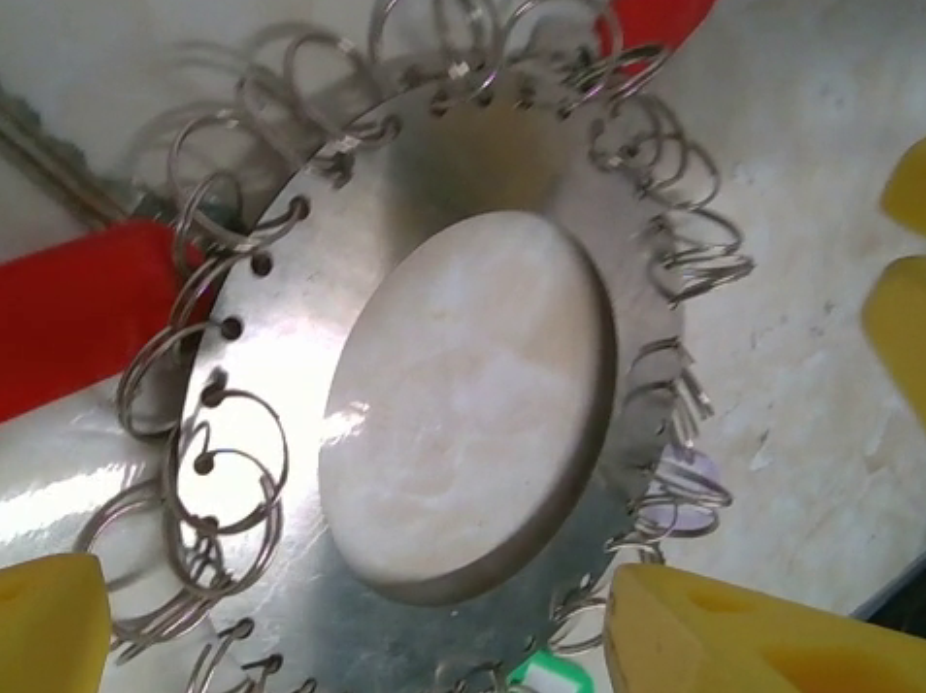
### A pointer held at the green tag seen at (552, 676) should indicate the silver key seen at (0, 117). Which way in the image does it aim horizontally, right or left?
Left

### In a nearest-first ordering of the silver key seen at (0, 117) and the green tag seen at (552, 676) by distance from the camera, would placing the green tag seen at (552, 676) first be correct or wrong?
Wrong

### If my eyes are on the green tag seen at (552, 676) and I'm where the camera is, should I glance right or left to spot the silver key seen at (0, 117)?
Left

